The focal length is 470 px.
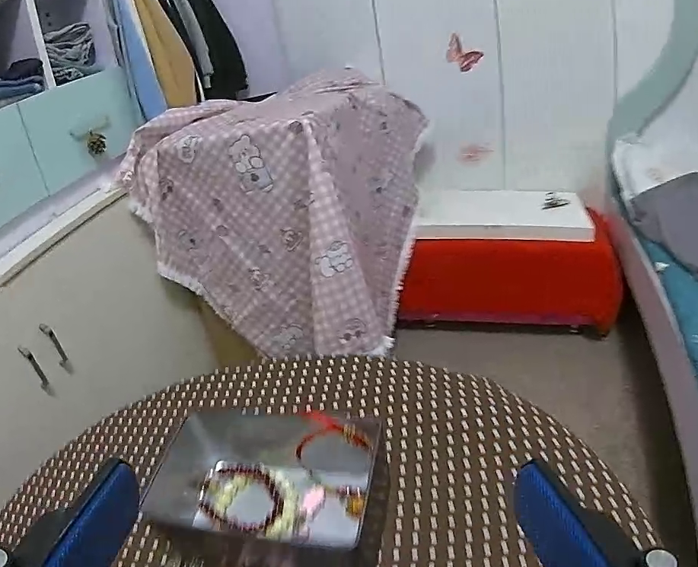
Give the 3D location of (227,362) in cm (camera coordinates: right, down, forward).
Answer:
(-36.2, 23.4, 136.2)

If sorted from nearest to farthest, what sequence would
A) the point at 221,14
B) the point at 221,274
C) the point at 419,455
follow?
the point at 419,455 → the point at 221,274 → the point at 221,14

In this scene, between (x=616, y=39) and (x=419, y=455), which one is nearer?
(x=419, y=455)

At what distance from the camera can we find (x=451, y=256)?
4.574ft

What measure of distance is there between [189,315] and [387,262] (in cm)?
57.5

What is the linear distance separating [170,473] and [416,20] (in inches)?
59.37

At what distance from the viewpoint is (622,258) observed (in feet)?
4.27

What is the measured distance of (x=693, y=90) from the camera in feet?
3.83

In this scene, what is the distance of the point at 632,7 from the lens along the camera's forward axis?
3.657 feet

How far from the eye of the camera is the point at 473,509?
28.9cm

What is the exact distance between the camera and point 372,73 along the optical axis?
1.49 m

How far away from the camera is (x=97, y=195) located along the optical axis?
996 millimetres

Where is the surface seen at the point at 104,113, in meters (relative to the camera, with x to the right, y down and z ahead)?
(-0.609, -0.450, 1.027)

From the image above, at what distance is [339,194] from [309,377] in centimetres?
61.7

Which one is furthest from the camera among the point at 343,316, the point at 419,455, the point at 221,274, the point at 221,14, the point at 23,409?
the point at 221,14

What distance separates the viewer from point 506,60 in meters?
1.36

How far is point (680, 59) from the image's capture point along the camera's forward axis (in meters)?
1.13

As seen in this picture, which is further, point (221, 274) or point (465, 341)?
point (465, 341)

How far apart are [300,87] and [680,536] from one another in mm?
1642

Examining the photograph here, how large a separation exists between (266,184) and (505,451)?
806mm

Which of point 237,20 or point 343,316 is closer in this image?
point 343,316

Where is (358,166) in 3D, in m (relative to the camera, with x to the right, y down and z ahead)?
(0.024, -0.289, 1.134)

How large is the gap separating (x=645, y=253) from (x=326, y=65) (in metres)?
1.17
